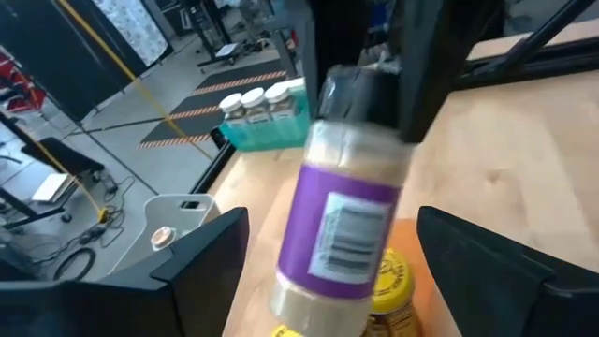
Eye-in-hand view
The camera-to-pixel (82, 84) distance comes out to 4.5 metres.
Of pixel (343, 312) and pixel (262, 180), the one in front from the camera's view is pixel (343, 312).
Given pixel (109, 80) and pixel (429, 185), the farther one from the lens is pixel (109, 80).
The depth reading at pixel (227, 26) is 4.5 metres.
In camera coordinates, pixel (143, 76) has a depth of 5.3 metres.
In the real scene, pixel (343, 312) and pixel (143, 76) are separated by 6.1 metres, point to point.
